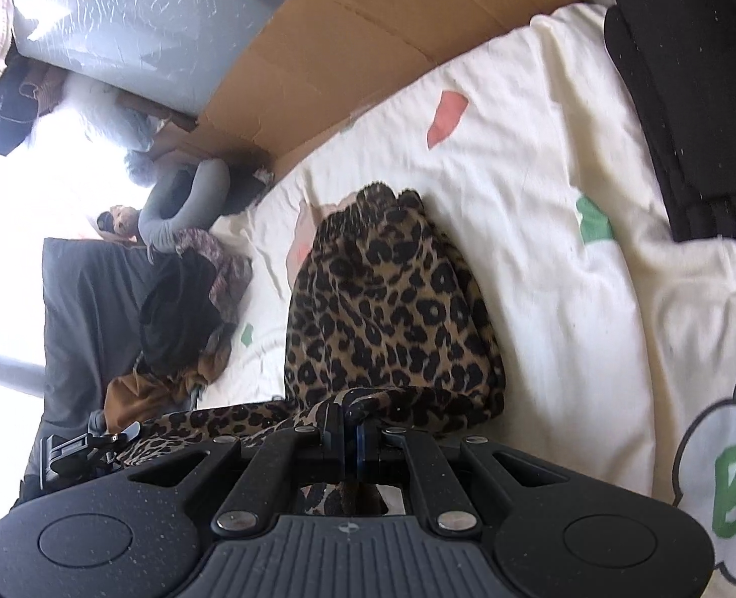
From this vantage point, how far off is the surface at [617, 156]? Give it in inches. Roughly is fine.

The surface at [617, 156] sits about 8 inches away.

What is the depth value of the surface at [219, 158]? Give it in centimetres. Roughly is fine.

Roughly 82 centimetres.

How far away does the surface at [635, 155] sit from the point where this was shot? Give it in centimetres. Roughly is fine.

19 centimetres from the camera.

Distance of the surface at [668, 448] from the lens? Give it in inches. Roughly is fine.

Close to 5 inches.

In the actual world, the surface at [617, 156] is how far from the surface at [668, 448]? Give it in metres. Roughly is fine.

About 0.18 metres.

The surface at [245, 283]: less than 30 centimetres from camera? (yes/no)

no

